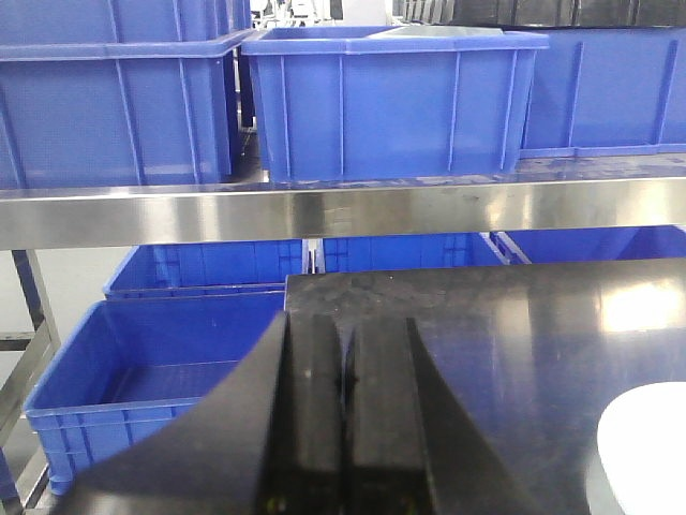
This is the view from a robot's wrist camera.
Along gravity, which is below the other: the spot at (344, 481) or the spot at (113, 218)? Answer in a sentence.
Of the spot at (344, 481) and the spot at (113, 218), the spot at (113, 218) is lower.

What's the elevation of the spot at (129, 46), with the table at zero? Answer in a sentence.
The spot at (129, 46) is 25.7 cm above the table.

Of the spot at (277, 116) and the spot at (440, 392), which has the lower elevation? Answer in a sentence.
The one that's lower is the spot at (277, 116).

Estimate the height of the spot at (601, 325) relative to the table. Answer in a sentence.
The spot at (601, 325) is 0.0 cm above the table.

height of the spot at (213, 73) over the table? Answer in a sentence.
Measured up from the table, the spot at (213, 73) is at 22.5 cm.

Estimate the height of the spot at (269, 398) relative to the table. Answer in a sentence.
Measured up from the table, the spot at (269, 398) is at 24.0 cm.

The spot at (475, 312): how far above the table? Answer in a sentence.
The spot at (475, 312) is 0.0 cm above the table.

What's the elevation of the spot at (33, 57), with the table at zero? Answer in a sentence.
Measured up from the table, the spot at (33, 57) is at 24.9 cm.

